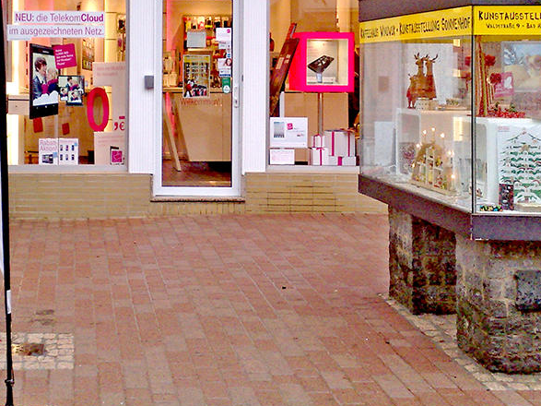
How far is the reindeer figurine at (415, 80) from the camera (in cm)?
743.4
